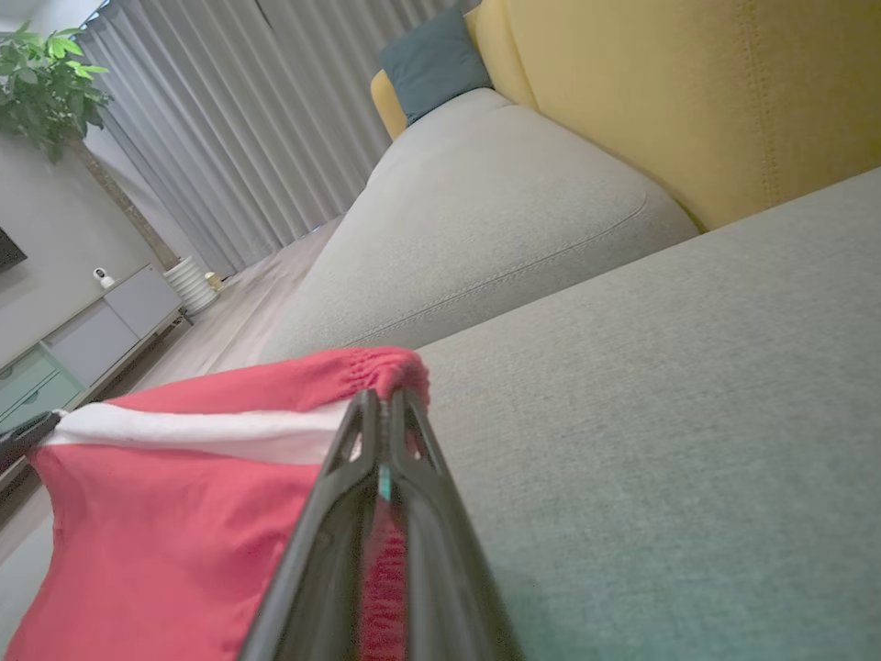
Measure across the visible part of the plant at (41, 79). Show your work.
Physical span ≈ 69.3 cm
Edges: (37, 148), (45, 37)
Span in the image = √((45 − 37)² + (148 − 37)²) = 111 px
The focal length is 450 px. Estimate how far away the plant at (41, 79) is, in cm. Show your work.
Distance = focal length × physical span / span in the image = 450 × 69.3 / 111 = 280.9 cm
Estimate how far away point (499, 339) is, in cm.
28.8
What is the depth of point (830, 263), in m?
0.19
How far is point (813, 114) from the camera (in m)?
0.31
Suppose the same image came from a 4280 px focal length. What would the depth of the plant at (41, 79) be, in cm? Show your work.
Distance = focal length × physical span / span in the image = 4280 × 69.3 / 111 = 2672.1 cm
